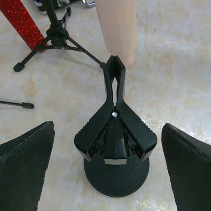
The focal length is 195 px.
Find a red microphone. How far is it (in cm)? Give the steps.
Pixel: (16, 18)
Edge pixels: (10, 23), (26, 10)
Span in the image = √((26 − 10)² + (23 − 10)²) = 21 px
Actual span ≈ 3.8 cm
Distance = focal length × actual span ÷ span in the image = 195 × 3.8 ÷ 21 = 35.3 cm
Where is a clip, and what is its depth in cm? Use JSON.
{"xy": [131, 125], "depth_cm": 12.3}
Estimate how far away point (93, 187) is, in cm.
31.7
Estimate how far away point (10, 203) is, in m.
0.085
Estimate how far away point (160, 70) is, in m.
0.396
